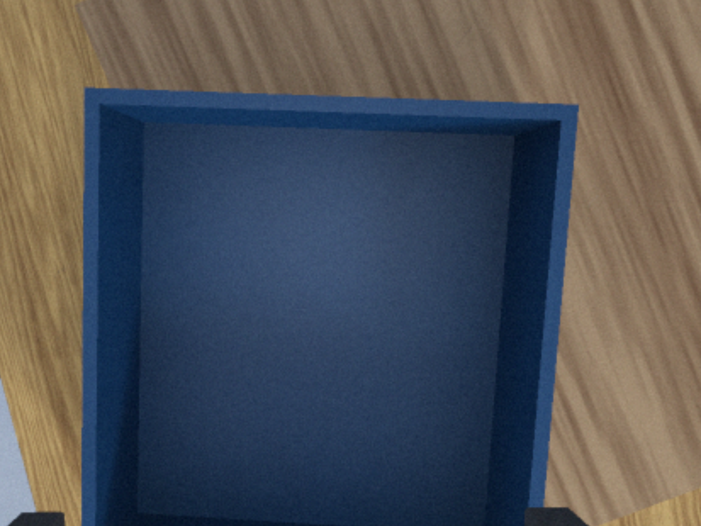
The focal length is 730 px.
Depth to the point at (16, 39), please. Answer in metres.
about 0.321 m
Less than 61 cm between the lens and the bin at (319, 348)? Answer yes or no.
yes
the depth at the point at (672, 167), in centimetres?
about 33.5 cm
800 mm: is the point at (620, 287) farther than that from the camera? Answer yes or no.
no
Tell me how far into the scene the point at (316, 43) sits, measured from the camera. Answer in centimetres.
about 32.5 cm
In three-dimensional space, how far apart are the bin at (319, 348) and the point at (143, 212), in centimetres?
about 10.2 cm
